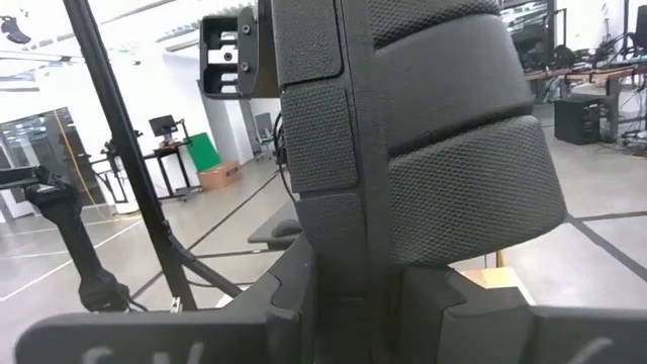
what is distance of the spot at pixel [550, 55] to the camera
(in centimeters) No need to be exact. 454 cm
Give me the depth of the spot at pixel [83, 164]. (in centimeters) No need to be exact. 470 cm
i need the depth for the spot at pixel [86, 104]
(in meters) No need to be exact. 4.68 m
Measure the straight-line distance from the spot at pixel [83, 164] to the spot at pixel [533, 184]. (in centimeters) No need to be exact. 580 cm
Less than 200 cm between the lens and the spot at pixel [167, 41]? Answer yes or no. no
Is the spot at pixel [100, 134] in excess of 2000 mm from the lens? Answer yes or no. yes
